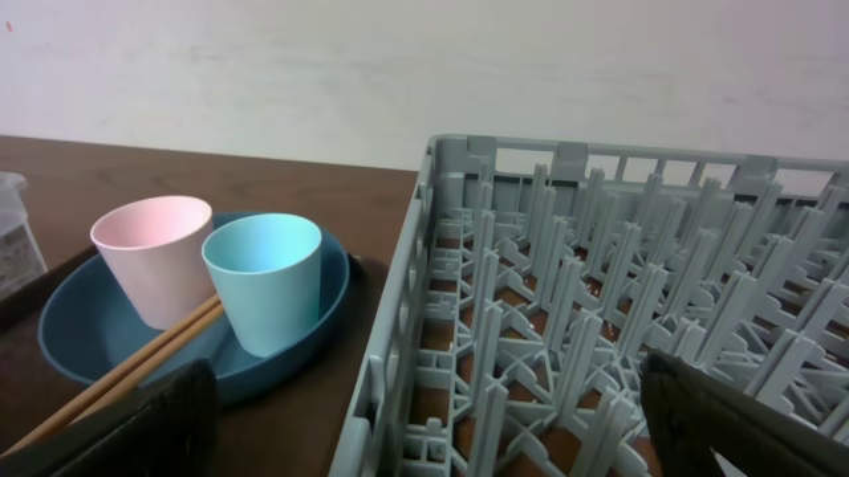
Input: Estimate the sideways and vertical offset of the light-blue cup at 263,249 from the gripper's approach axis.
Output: To line the gripper up with the light-blue cup at 263,249 in its own frame, it should move 11.6 cm to the left and 6.8 cm down.
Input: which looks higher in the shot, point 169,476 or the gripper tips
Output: The gripper tips are higher in the shot.
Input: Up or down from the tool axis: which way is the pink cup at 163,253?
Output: For pointing at the pink cup at 163,253, the required vertical shift in the gripper's frame is down.
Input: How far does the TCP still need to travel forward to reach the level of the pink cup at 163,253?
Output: Along the tool axis, the pink cup at 163,253 sits beyond the tool tip by 17.9 cm.
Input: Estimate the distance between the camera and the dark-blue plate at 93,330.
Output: In this image, the depth of the dark-blue plate is roughly 30.3 cm.
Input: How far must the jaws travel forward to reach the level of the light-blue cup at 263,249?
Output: Along the gripper's pointing direction, the light-blue cup at 263,249 lies ahead of the fingertips by 20.9 cm.
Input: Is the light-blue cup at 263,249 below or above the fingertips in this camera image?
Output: In the camera image, the light-blue cup at 263,249 is above the fingertips.
